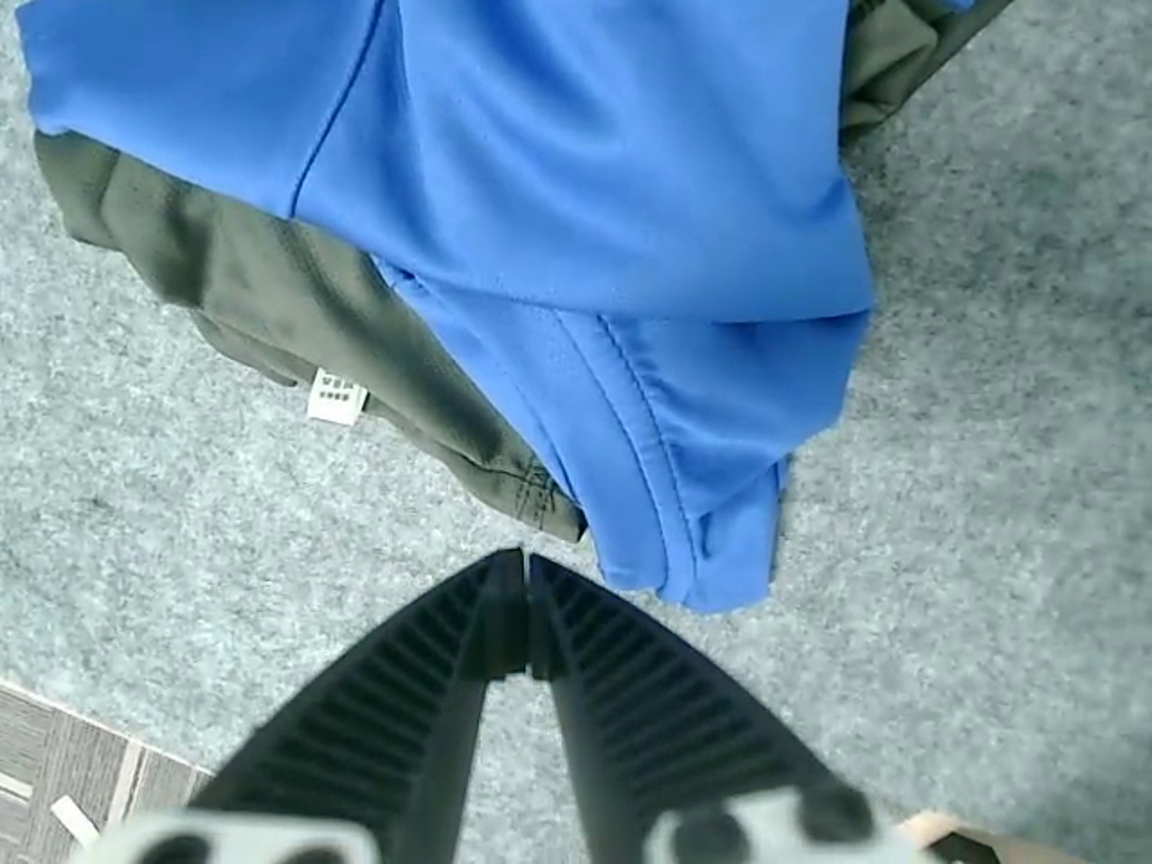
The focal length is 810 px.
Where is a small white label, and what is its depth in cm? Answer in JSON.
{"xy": [335, 395], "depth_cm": 22.4}
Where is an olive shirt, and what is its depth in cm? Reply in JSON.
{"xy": [270, 297], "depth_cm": 20.1}
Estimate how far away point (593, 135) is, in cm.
14.5
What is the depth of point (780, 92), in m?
0.153
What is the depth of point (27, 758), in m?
1.174
